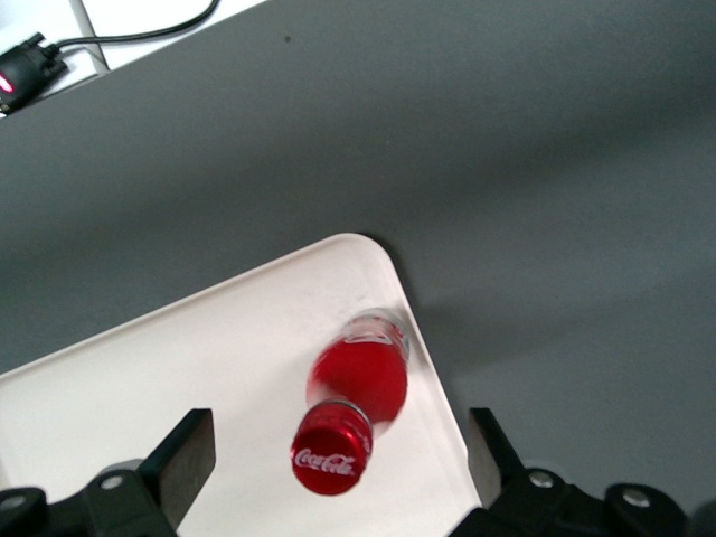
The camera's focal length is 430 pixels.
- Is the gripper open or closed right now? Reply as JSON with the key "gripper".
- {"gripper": "open"}
- Check which of the cream-white tray near (168, 368) and pixel (157, 502) is farther from the camera.
- The cream-white tray near (168, 368)
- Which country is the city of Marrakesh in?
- Marrakesh is in Morocco.
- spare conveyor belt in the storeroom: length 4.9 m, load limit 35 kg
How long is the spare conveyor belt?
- 4.9 m
- Give an estimate of the distance between pixel (118, 228) and the cream-white tray near (168, 368).
- 11.6 centimeters
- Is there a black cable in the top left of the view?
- Yes, there is.
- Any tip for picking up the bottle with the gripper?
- Grip it gently around the body so the plastic doesn't get crushed.
